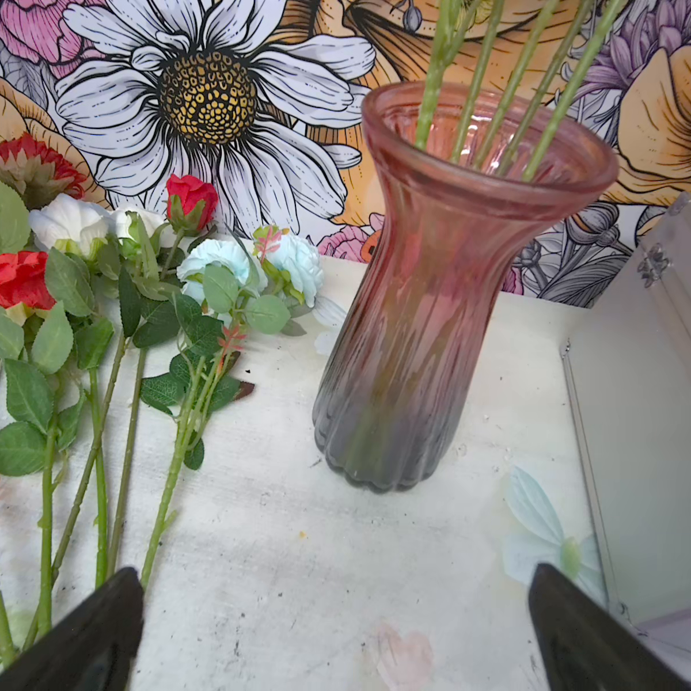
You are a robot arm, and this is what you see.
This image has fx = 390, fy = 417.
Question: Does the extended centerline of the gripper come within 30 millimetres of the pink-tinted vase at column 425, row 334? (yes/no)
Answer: no

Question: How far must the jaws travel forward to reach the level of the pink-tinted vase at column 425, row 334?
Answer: 113 millimetres

